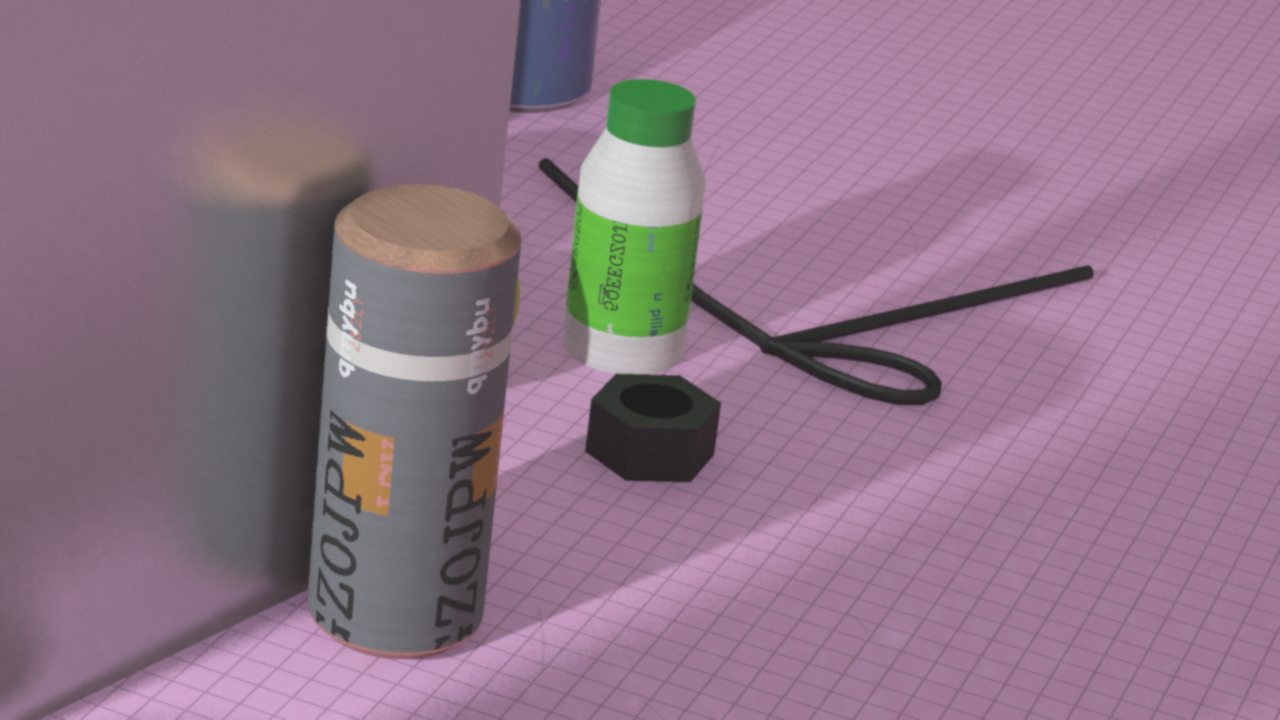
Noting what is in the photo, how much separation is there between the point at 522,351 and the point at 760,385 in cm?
8.5

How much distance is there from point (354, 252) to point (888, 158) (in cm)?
48.0

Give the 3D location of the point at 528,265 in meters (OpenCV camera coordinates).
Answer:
(-0.042, -0.036, 1.195)

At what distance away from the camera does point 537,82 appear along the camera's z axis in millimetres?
1318

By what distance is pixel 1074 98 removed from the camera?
55.59 inches

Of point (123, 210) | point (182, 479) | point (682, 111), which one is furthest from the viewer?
point (682, 111)

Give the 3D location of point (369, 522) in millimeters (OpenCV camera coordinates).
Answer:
(-78, 47, 917)

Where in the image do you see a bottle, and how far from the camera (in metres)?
(636,233), 1.098 metres

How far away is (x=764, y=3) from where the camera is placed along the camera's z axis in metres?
1.48

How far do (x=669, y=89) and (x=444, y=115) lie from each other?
18.2 cm

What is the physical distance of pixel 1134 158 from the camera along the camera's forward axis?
1.36 metres

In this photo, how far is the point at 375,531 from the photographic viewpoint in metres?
0.92

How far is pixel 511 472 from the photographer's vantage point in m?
1.05

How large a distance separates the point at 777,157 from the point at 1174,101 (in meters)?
0.21

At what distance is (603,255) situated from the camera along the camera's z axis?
1106 mm

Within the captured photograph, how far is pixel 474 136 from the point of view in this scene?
953 mm

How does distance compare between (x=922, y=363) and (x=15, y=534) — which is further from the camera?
(x=922, y=363)

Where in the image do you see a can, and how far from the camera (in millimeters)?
(411, 418), 900 millimeters
